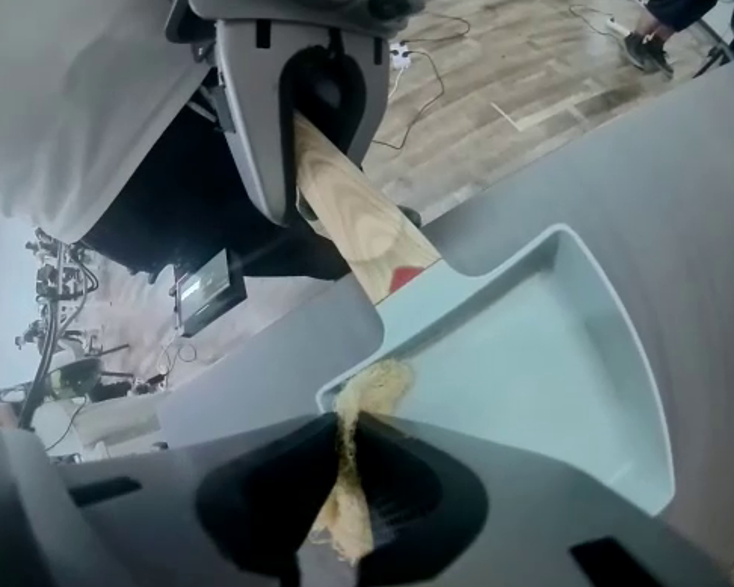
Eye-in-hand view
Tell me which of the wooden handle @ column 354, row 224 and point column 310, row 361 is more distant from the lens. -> Point column 310, row 361.
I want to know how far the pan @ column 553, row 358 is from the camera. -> 11.3 cm.
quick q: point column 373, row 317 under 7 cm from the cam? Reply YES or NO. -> NO.
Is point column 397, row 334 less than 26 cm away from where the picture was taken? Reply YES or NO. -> YES.
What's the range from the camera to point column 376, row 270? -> 11.3 cm.
